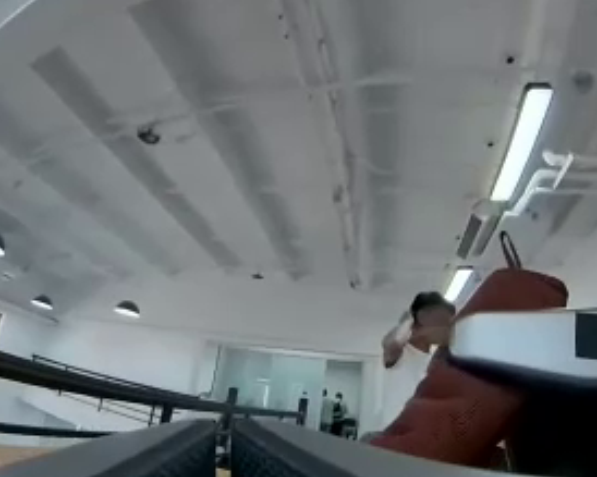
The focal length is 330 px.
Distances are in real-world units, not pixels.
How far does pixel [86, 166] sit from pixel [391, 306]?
5.83 meters
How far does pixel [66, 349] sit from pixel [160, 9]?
8.12 meters
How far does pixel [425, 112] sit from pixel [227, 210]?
3.15 meters
